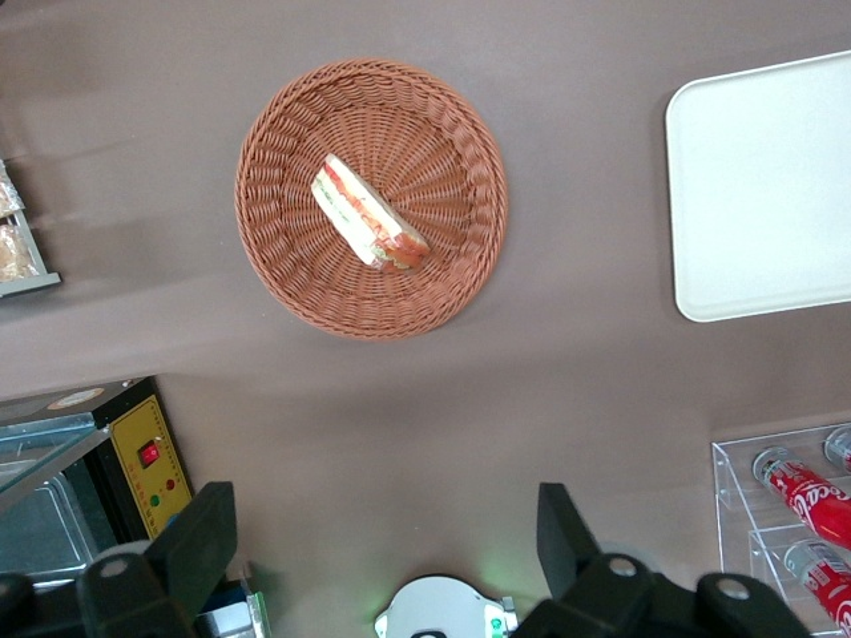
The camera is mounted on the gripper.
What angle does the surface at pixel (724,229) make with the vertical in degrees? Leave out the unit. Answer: 90
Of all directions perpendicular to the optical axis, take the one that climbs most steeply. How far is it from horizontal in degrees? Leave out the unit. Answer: 15
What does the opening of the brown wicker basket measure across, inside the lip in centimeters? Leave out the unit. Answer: 27
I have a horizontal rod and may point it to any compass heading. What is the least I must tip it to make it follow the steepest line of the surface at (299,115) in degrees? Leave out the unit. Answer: 54
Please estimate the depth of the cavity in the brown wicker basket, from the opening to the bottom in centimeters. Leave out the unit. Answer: 6
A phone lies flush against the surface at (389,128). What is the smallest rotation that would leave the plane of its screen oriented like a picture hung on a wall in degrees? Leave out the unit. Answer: 87
